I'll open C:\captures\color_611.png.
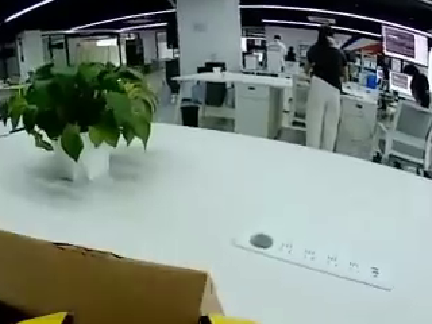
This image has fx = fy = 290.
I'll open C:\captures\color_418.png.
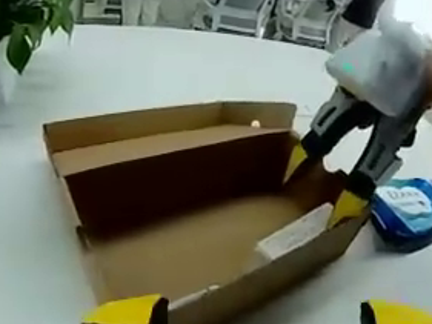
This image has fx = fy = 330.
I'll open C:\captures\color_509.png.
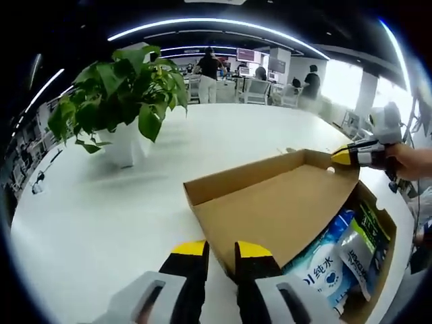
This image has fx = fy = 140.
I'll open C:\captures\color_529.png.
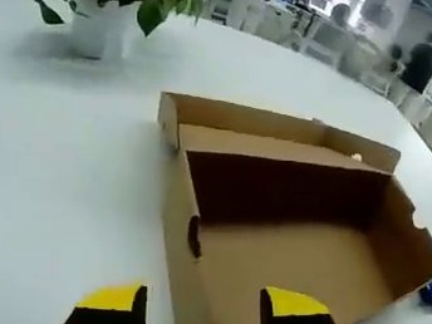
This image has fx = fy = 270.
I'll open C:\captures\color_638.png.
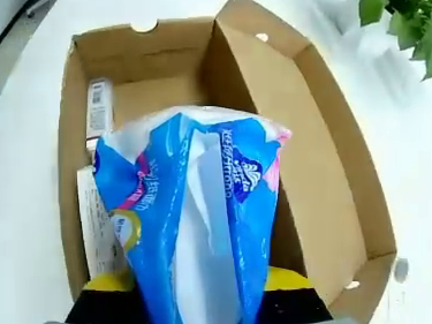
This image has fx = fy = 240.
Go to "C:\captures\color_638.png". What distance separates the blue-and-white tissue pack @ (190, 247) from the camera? About 72 millimeters from the camera.
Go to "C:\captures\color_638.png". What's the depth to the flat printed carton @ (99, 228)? It's roughly 155 millimeters from the lens.
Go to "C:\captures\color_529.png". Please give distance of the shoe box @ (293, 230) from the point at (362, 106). About 693 millimeters apart.
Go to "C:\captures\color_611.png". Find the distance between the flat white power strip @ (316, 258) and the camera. 431 millimeters, roughly.
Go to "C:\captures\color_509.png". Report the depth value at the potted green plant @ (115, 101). It's 173 millimeters away.
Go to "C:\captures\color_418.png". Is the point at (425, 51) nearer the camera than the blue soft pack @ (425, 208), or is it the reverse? The point at (425, 51) is nearer the lens.
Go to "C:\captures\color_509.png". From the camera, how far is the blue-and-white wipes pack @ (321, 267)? Maybe 119 millimeters.
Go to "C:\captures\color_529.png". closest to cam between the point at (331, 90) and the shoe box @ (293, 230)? The shoe box @ (293, 230) is closest.
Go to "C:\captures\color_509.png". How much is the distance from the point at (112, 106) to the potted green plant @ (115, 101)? It comes to 11 millimeters.
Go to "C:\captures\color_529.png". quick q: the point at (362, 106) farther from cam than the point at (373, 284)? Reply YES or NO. YES.
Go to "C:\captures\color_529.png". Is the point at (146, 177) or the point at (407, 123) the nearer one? That's the point at (146, 177).
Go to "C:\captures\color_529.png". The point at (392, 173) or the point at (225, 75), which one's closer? The point at (392, 173) sits closer.
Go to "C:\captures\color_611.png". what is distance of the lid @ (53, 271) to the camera The depth is 111 millimeters.
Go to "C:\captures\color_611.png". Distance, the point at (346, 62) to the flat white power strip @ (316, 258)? About 2424 millimeters apart.
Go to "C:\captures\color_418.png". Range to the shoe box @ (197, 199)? Somewhere near 391 millimeters.
